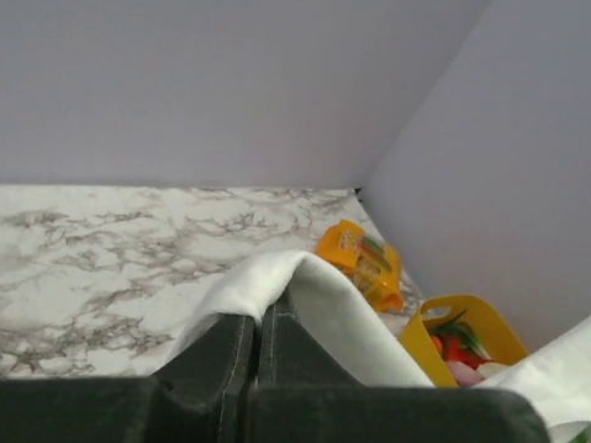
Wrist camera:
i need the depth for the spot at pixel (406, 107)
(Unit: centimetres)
108.1

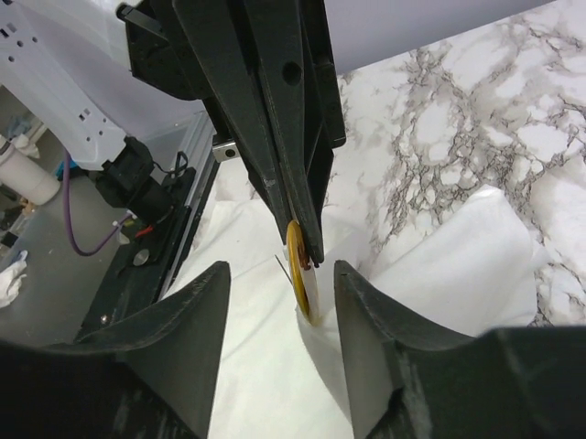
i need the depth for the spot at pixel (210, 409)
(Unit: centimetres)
11.1

